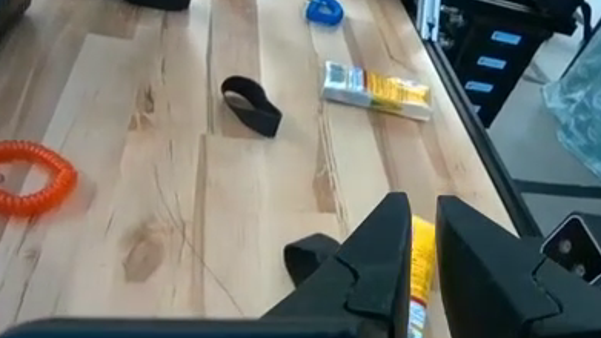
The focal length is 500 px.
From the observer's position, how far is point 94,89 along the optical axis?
1.181 ft

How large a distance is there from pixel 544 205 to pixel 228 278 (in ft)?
5.68

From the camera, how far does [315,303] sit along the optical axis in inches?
2.51

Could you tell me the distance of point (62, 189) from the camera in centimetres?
28.9

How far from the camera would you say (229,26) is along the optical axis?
0.46m

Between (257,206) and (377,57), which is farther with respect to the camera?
(377,57)

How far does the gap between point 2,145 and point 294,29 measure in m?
0.27

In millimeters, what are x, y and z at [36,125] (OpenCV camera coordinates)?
(-158, -27, 326)

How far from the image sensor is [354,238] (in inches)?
3.30

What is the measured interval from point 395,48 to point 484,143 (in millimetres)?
151

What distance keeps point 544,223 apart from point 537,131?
0.59 metres

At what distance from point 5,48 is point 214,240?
0.21 meters

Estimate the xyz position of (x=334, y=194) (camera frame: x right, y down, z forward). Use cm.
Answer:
(2.4, 1.7, 33.9)

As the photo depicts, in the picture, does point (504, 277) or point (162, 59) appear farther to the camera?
point (162, 59)

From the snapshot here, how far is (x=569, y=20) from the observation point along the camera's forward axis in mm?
651

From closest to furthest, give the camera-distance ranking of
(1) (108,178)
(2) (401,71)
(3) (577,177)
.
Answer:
(1) (108,178)
(2) (401,71)
(3) (577,177)

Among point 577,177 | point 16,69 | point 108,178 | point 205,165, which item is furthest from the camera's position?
point 577,177

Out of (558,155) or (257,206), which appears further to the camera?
(558,155)

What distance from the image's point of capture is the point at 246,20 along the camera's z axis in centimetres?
47.8

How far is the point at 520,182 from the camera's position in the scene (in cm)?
179.9

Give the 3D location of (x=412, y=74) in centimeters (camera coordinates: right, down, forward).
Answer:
(11.2, -9.4, 48.1)

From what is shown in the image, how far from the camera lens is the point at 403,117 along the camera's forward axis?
42.2cm

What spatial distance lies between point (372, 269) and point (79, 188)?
26.3 cm
